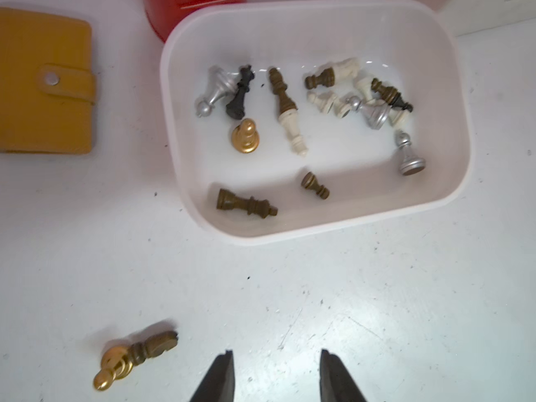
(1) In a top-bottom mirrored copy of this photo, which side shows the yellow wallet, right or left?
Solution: Left
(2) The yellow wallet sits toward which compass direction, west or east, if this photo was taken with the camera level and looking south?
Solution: East
